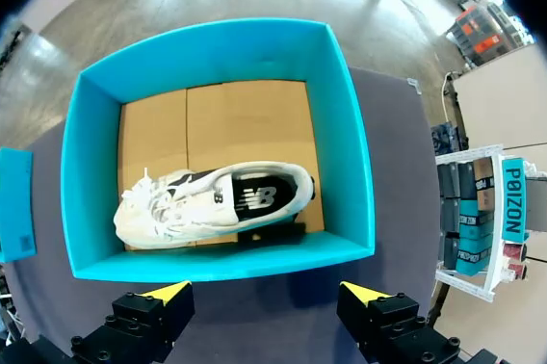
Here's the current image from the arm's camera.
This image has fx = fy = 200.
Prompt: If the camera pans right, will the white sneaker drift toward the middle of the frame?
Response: No

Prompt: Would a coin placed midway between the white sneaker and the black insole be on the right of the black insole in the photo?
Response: No

